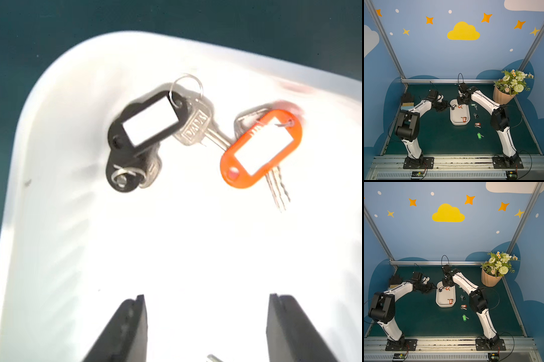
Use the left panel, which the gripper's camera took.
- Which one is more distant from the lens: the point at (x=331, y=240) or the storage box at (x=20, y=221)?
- The point at (x=331, y=240)
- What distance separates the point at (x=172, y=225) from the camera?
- 19.7 cm
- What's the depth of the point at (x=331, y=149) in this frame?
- 16.7 cm
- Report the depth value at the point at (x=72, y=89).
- 13.7 cm
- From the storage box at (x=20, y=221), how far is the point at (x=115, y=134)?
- 6.2 cm
